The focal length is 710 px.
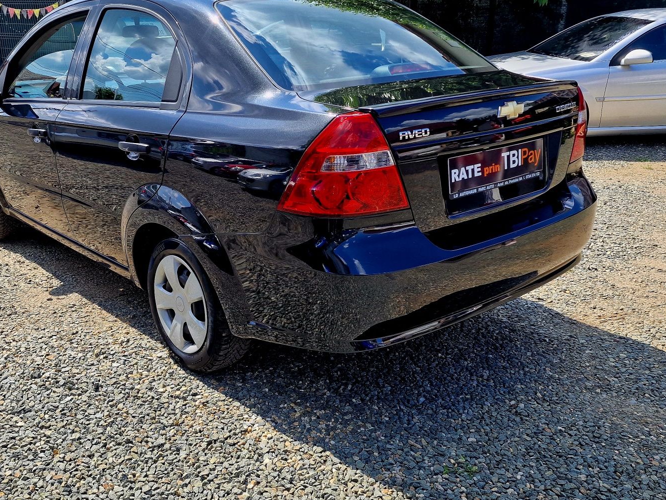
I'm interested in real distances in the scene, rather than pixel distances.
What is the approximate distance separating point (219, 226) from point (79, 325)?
4.64 ft

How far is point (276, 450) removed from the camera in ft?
8.97

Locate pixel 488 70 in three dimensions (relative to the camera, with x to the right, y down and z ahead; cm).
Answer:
(73, -85, 343)

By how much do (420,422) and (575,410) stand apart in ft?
2.20

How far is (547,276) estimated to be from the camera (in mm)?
3146

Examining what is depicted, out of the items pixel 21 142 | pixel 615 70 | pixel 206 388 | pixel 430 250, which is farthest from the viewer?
pixel 615 70

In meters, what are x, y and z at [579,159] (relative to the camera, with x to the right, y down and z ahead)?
(1.14, -0.42, 3.39)

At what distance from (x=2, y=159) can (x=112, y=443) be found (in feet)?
8.14

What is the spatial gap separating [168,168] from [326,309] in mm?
983

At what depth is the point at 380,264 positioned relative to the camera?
250 cm

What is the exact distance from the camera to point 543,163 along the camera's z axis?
3.08 m

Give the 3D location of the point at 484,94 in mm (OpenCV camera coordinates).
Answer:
(581, -597, 2789)

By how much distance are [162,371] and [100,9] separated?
6.33 ft

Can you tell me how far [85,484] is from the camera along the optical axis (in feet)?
8.22

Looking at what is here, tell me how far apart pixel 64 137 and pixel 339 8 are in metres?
1.58

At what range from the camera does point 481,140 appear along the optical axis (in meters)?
2.74

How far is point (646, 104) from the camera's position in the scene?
8.16 meters

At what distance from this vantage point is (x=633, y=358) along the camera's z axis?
3.50 metres

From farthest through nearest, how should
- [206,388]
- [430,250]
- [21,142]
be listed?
1. [21,142]
2. [206,388]
3. [430,250]

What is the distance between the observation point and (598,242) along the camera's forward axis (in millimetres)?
5159

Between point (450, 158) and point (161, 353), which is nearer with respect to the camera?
point (450, 158)

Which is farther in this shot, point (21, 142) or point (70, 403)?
point (21, 142)

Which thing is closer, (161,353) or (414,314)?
(414,314)
